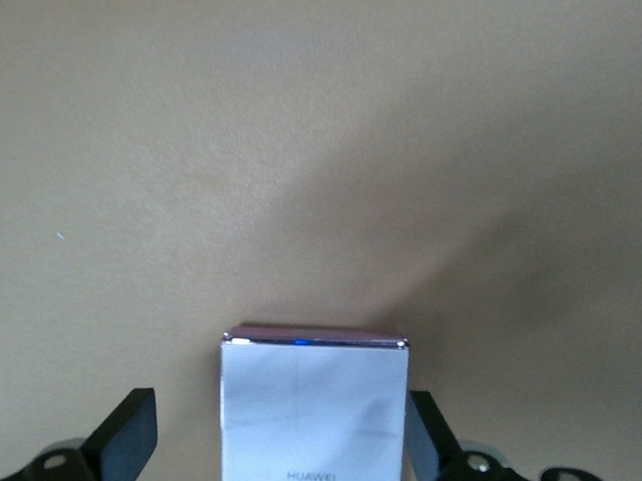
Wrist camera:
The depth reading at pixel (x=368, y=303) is 18.0 cm.
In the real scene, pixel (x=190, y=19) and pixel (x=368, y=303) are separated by 13.8 cm, point to point.
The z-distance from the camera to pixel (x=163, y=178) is 18.0 cm.
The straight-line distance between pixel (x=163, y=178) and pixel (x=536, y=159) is 15.3 cm.
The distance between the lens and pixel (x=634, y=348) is 17.6 cm.
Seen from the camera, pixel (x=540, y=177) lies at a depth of 17.2 cm.
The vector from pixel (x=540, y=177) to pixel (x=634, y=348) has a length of 8.1 cm.
